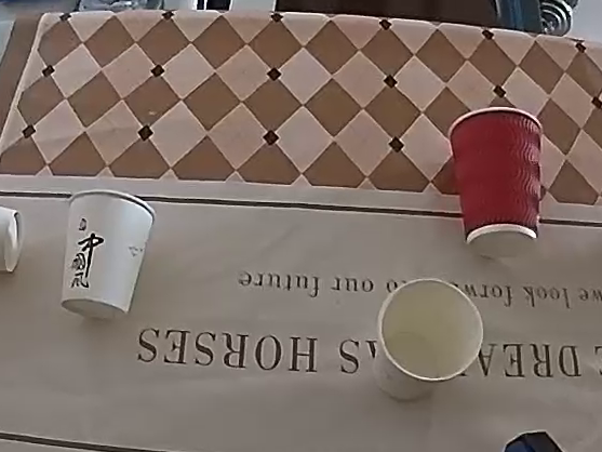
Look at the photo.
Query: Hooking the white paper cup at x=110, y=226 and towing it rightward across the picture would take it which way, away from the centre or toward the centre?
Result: Toward the centre.
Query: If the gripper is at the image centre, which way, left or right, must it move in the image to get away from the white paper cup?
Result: Right.
